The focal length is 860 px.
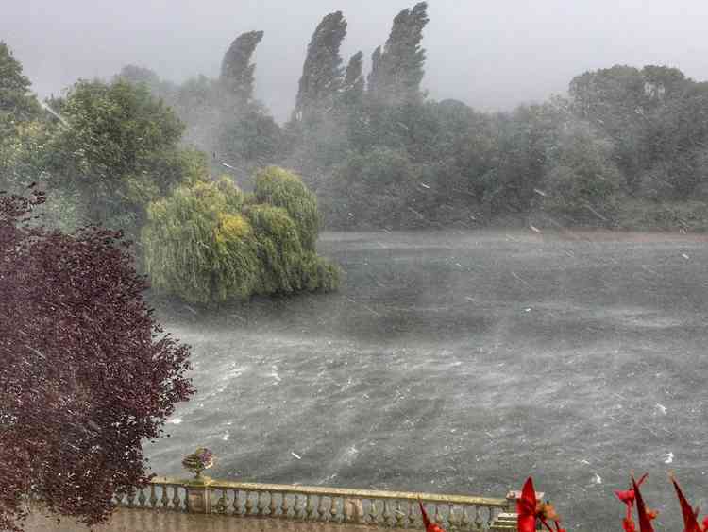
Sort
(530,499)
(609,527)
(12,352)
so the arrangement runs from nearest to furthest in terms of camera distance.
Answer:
(530,499), (12,352), (609,527)

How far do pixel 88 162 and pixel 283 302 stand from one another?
15.4 m

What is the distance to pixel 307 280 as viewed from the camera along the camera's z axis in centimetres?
5544

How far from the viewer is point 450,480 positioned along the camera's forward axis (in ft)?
84.7

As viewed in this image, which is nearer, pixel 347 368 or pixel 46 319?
pixel 46 319

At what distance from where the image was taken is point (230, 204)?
180 ft

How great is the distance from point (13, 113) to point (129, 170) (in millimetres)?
16657

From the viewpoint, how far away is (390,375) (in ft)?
126

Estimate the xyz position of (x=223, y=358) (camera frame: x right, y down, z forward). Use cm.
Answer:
(-643, 455, 4241)

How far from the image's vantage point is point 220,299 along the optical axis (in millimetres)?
52094

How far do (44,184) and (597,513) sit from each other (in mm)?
44119

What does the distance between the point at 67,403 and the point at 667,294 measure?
50.0 m

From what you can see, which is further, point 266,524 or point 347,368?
point 347,368

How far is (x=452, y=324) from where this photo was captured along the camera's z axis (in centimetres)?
4944

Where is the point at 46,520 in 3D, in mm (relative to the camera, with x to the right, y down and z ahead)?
(-6311, 5215, 17703)

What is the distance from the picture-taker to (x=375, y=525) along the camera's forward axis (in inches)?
720

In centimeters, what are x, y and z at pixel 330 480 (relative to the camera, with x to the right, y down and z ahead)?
(-70, 649, 2609)

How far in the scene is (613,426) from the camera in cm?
3041

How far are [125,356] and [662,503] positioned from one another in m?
16.1

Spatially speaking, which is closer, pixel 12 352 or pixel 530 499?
pixel 530 499

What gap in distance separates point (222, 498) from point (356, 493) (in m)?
2.93

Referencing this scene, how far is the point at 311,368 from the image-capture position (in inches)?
1572

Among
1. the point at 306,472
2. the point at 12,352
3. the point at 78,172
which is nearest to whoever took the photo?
the point at 12,352
